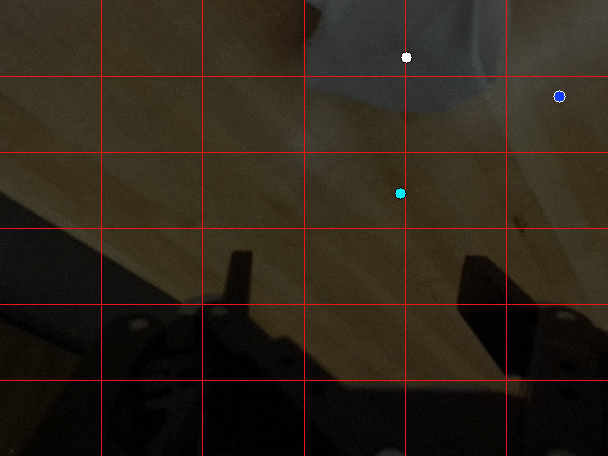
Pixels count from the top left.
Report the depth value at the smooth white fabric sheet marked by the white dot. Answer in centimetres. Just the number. 25.2
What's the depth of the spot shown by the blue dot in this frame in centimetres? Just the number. 33.3
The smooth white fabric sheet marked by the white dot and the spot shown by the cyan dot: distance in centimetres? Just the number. 16.6
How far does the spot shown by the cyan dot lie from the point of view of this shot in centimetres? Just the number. 40.4
